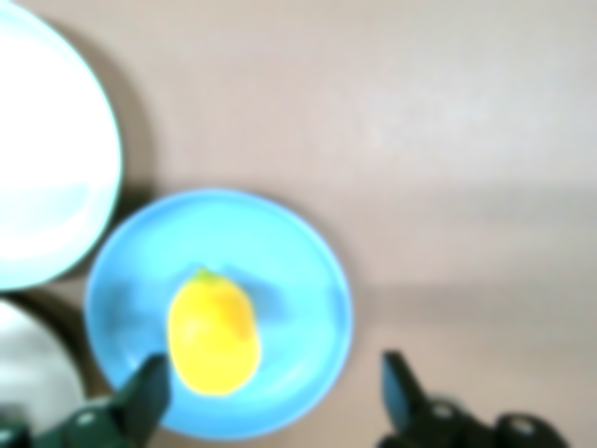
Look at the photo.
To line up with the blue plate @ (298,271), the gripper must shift right.
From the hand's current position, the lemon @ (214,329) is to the left.
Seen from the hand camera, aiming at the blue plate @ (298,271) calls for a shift up.
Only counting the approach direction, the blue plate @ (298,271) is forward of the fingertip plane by 11.2 cm.
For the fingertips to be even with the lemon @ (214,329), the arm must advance 6.6 cm.
